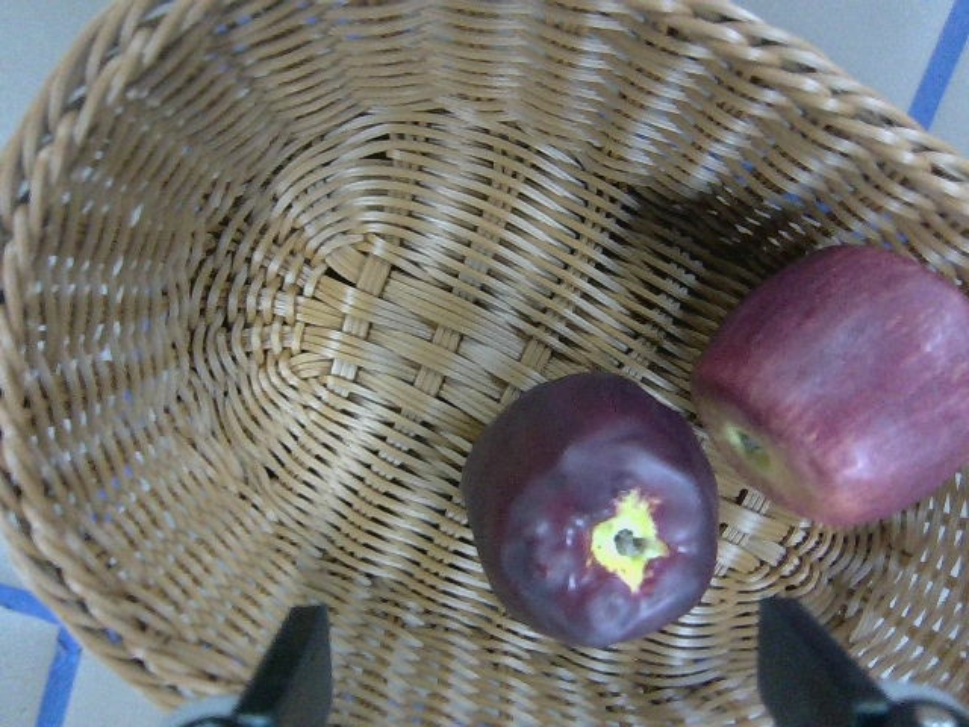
Q1. If the image centre were the origin and the x-axis pointed left, would the basket located at (x=308, y=230)'s x value be positive or negative? Format: JSON
A1. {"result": "positive"}

Q2. Which side should I shove the basket located at (x=308, y=230) from, left or right, so it slides out of the frame across the closer side edge? Format: JSON
A2. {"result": "right"}

